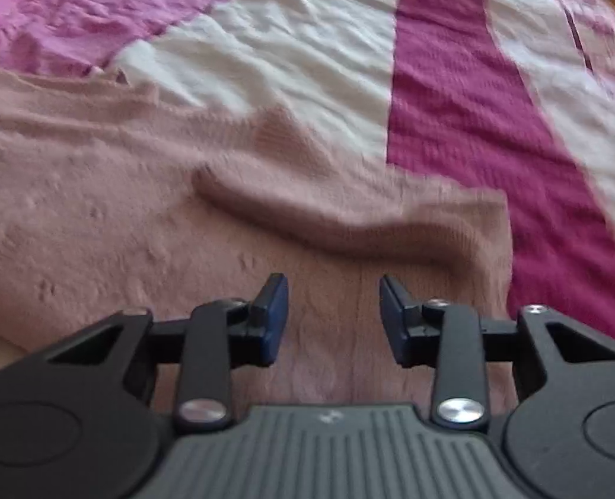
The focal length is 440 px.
- measured depth of the sweater at (77, 180): 20.8 cm
- the point at (525, 214) camera distance: 27.8 cm
- the point at (25, 204) compared to the point at (174, 38), nearer: the point at (25, 204)
- range offset the point at (440, 291) behind the point at (217, 358): 11.9 cm
- camera-to-point at (315, 384) distance: 16.2 cm
- the point at (332, 252) observed depth: 20.6 cm
- distance the point at (217, 358) to the sweater at (77, 180): 17.6 cm
